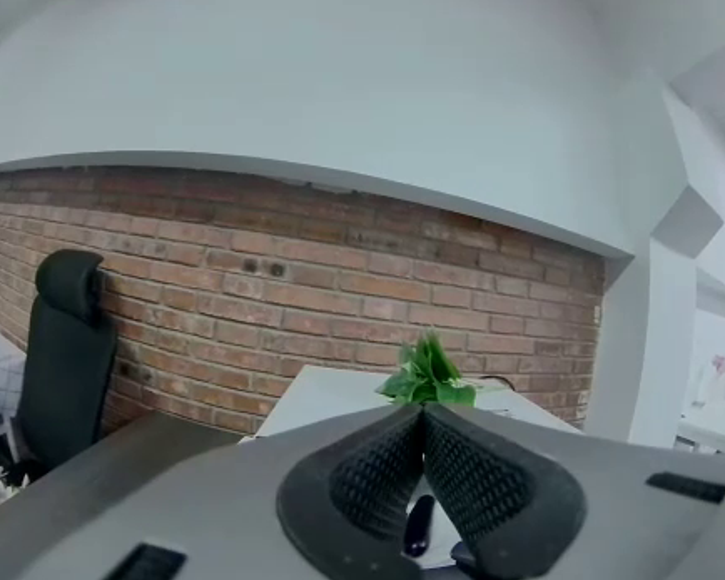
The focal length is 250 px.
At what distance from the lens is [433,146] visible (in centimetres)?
51.0

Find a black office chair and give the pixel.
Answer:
(65, 360)

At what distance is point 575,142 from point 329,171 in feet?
2.377

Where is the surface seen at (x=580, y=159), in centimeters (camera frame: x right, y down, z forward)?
(62.6, -39.8, 51.4)

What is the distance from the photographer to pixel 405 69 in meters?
0.516

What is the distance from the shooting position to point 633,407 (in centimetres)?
44.4

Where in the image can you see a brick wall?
(256, 295)

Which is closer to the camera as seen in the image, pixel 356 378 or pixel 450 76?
pixel 356 378

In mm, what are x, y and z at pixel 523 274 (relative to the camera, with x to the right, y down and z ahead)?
(469, -44, 637)

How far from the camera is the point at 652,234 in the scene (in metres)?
0.452

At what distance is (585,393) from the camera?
2.050 feet

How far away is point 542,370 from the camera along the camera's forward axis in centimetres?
62.8

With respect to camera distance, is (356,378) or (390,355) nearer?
(356,378)

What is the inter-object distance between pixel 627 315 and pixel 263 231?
1.117m

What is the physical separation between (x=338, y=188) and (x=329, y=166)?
114 mm

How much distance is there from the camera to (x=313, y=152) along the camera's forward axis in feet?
1.663

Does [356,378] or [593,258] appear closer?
[356,378]

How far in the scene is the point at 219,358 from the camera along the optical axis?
2.035 feet

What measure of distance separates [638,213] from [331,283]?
997mm
